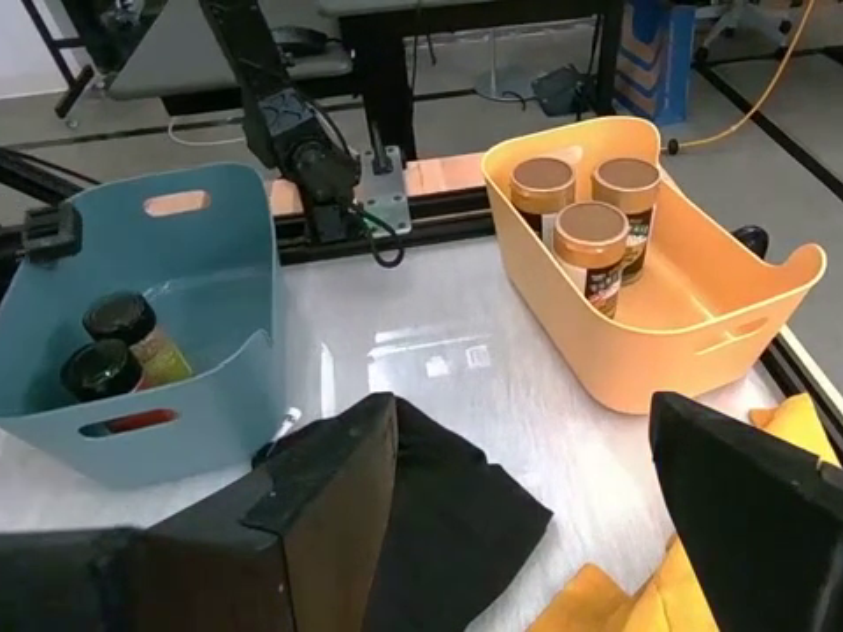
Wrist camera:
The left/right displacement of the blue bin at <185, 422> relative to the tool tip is 0.202 meters to the left.
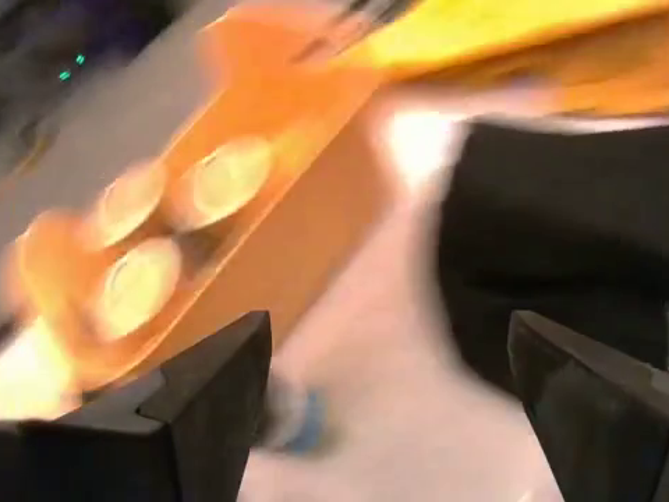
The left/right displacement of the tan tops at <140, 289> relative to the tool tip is 0.138 meters to the left.
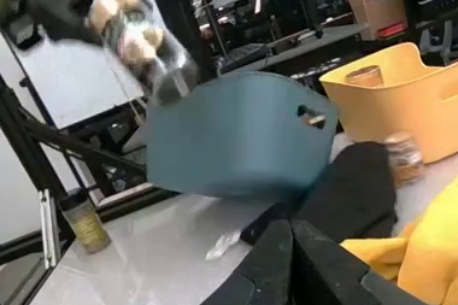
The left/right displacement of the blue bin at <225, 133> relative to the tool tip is 0.044 meters to the left.
